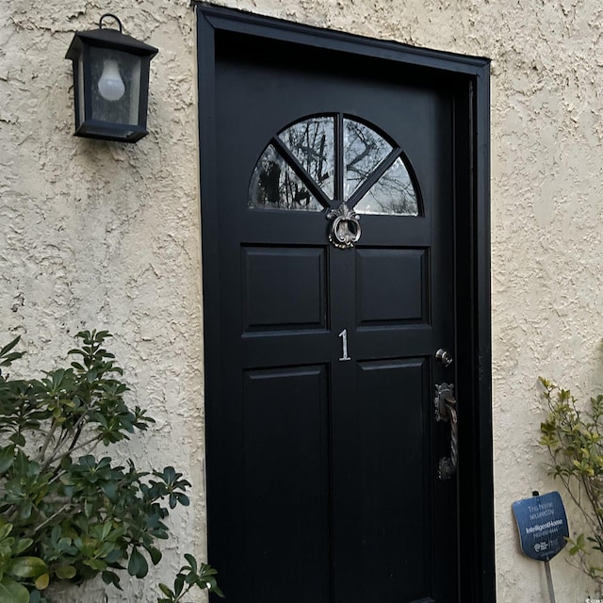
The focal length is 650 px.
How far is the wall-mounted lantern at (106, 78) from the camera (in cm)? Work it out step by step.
Endpoints: (111, 13), (111, 141)
Physical size ≈ 37.2 cm
Apparent size = 141 - 13 = 128 px
Distance from the camera = focal length × physical size / apparent size = 650 × 37.2 / 128 = 188.9 cm
